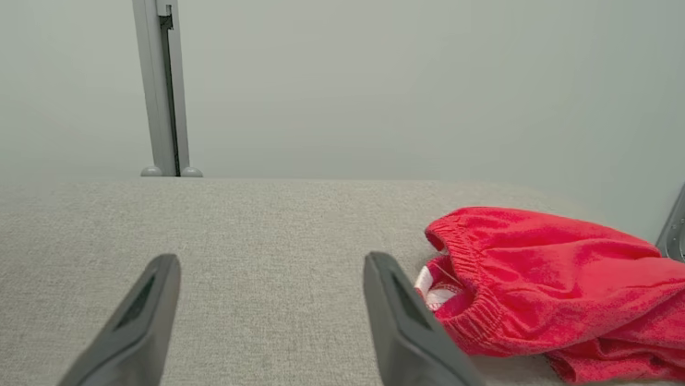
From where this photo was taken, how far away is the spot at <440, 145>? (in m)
0.839
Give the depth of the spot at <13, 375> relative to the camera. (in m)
0.202
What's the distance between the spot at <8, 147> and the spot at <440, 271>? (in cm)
76.4
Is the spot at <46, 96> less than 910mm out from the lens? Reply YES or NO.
YES.
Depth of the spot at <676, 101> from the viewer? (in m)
0.872
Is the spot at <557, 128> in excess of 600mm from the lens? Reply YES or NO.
YES.
